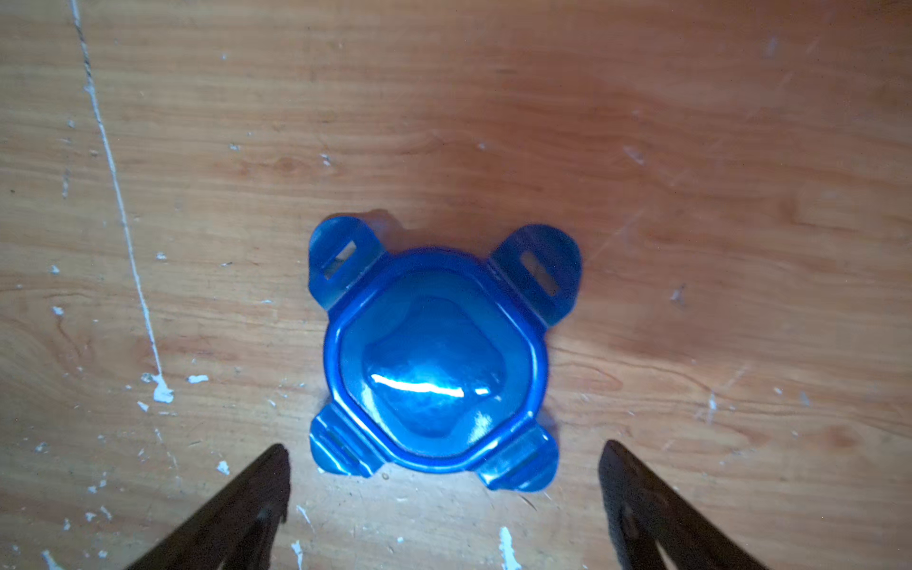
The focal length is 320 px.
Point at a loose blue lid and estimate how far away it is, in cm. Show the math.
Position in the image: (434, 365)
Edges: (435, 473), (446, 247)
Size in pixels = √((446 - 435)² + (473 - 247)²) = 226 px
True size ≈ 8.5 cm
Distance from the camera = focal length · true size / size in pixels = 320 · 8.5 / 226 = 12.0 cm
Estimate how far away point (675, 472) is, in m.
0.127
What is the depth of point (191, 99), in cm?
12.0
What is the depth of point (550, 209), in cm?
11.4
